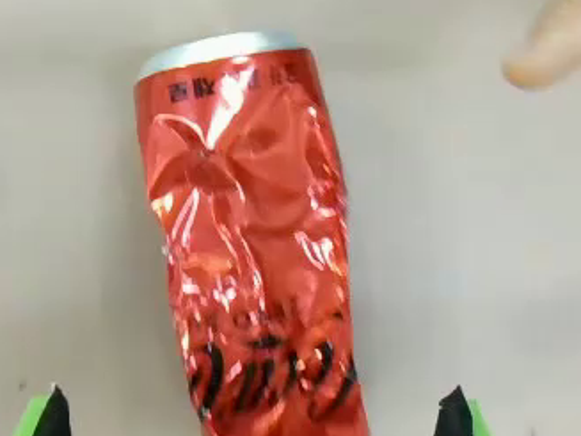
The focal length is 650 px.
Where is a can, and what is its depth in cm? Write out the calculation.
Location: (256, 298)
Endpoints: (168, 289), (347, 253)
Size in the image = √((347 − 168)² + (289 − 253)²) = 183 px
Real size ≈ 5.0 cm
Depth = focal length × real size ÷ size in the image = 650 × 5.0 ÷ 183 = 17.8 cm
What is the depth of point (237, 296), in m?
0.168
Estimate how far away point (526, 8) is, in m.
0.209
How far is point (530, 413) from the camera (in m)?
0.223
